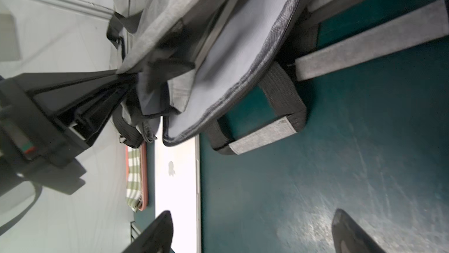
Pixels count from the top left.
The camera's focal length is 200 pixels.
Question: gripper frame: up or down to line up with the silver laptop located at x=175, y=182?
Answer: Down

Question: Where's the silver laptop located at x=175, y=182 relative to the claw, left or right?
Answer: Left

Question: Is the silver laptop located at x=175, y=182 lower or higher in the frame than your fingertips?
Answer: Higher

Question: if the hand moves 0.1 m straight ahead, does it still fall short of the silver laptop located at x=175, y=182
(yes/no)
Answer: Yes

